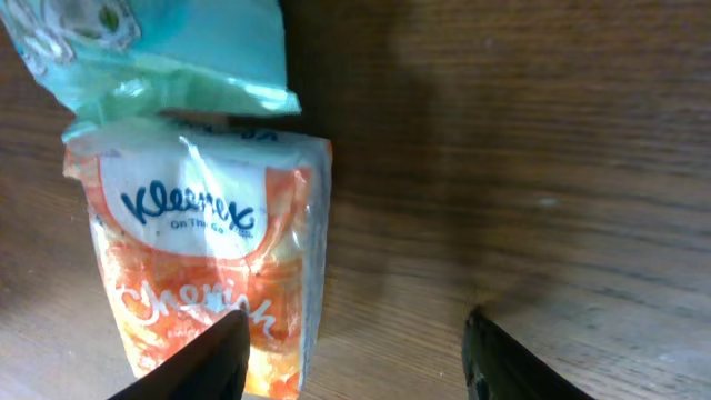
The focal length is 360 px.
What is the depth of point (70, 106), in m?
0.083
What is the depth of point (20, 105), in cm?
13.9
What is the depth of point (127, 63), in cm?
6.7
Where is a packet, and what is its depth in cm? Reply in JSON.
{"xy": [129, 57], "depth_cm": 6.4}
